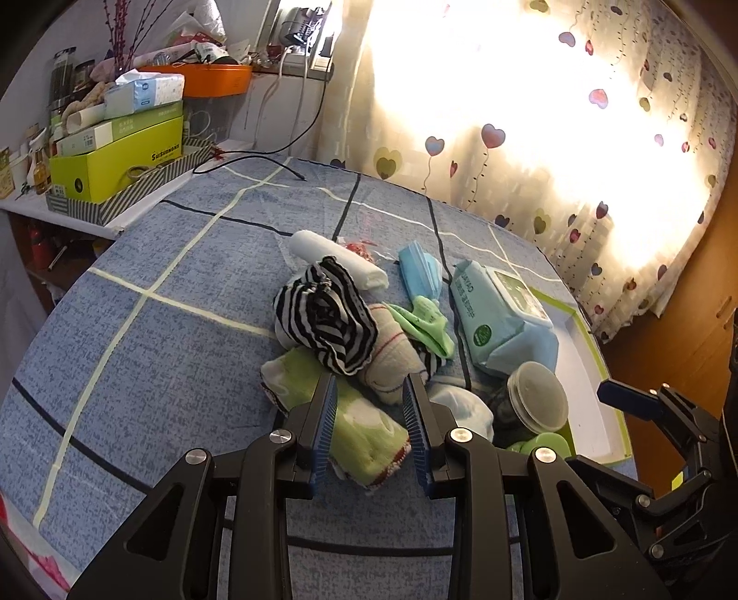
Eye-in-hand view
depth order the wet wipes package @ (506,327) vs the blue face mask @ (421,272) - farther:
the blue face mask
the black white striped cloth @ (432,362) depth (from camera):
0.229 m
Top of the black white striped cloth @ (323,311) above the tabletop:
0.070 m
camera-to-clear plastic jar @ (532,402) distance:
0.195 m
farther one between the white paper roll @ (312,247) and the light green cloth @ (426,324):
the white paper roll
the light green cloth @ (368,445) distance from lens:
0.162 m
